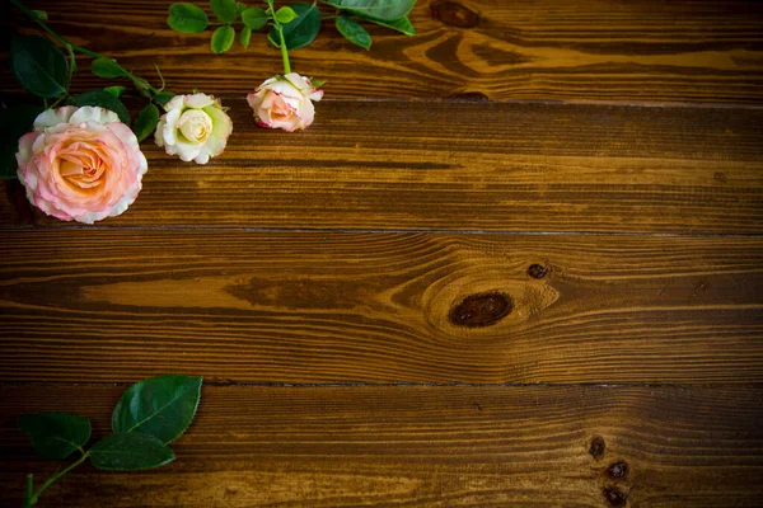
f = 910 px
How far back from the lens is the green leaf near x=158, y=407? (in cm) About 59.9 centimeters.
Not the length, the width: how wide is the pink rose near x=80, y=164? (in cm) 7.5 centimeters or so.
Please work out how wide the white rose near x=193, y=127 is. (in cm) Just about 4.8 centimeters.
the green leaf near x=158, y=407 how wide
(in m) 0.044 meters, roughly.
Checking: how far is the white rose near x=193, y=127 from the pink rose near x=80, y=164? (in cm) Straight line: 7.6 centimeters.
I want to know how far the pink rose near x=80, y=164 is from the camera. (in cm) That's 54.1 centimeters.
